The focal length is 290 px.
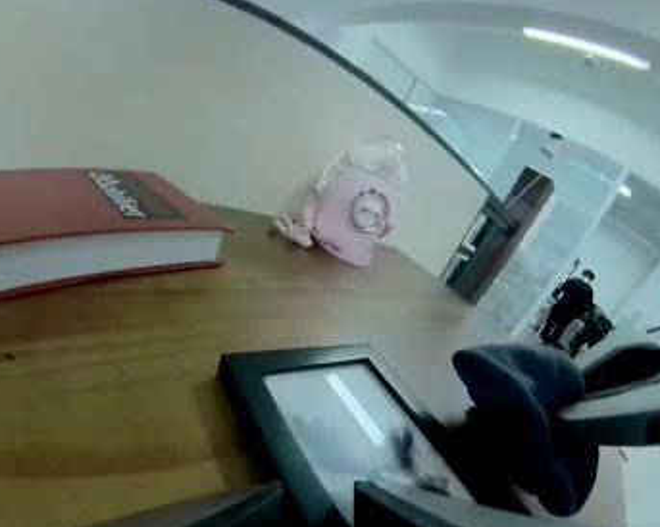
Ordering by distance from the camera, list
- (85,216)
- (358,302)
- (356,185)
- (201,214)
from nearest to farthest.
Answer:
(85,216), (201,214), (358,302), (356,185)

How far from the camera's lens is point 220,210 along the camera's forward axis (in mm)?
399

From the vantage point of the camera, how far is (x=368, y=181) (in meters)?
0.396

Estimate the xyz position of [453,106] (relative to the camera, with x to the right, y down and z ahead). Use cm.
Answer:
(155.0, -206.6, 359.5)

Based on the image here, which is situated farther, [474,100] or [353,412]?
[474,100]

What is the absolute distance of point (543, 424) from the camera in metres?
0.124

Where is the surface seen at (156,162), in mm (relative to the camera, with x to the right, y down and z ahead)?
(-211, -136, 338)

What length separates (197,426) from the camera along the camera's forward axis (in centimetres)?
10.6

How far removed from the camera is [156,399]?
0.358 ft

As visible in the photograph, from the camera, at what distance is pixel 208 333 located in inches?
6.55

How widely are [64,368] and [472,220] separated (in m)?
0.965

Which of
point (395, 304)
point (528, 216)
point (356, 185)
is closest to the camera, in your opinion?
point (395, 304)

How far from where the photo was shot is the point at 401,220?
2.205 ft

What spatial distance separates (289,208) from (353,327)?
0.295 meters

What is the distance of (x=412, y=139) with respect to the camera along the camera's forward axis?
1.868 feet

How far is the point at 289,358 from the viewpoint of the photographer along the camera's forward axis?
15.4cm

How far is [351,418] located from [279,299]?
5.12 inches

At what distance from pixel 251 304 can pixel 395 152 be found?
0.294 metres

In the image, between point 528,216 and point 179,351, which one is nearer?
point 179,351

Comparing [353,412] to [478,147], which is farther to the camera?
[478,147]

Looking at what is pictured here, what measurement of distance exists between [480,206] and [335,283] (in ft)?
2.329

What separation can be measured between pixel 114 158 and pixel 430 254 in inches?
29.77

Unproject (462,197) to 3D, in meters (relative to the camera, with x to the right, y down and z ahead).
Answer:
(0.352, -0.188, 0.771)
